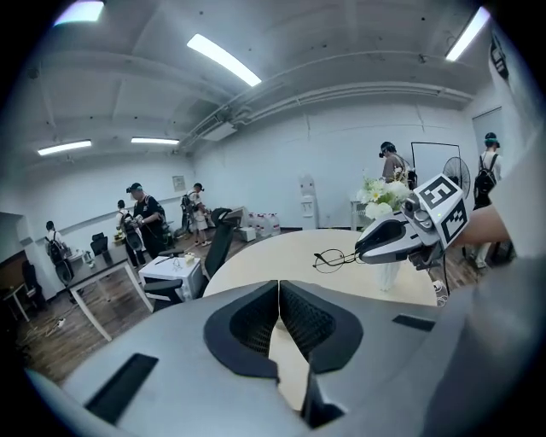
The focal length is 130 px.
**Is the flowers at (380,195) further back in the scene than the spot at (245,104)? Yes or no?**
No.

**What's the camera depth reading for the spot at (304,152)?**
The range from the camera to the spot at (304,152) is 2.51 meters.

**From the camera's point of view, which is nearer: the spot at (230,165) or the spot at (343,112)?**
Depth-wise, of the spot at (230,165) and the spot at (343,112), the nearer is the spot at (343,112).

